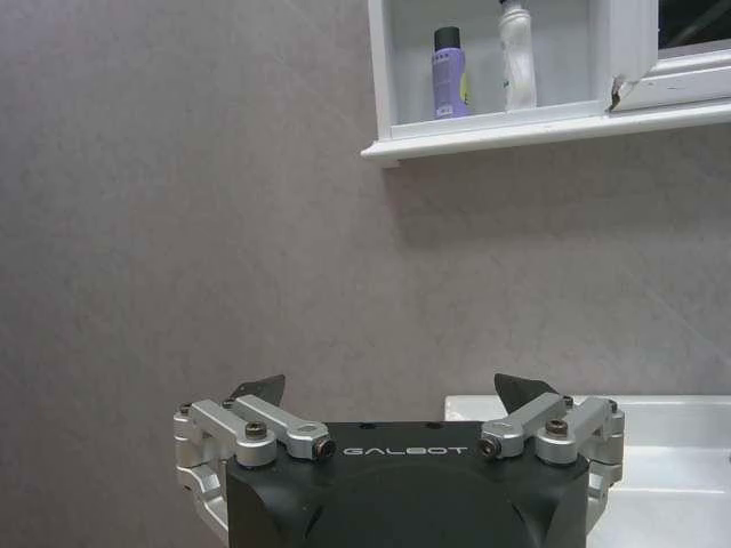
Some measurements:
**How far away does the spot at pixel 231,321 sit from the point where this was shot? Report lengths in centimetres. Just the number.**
78.1

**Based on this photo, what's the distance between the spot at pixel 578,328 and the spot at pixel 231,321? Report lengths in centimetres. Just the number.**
56.2

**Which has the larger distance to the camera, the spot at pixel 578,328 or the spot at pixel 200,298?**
spot at pixel 200,298

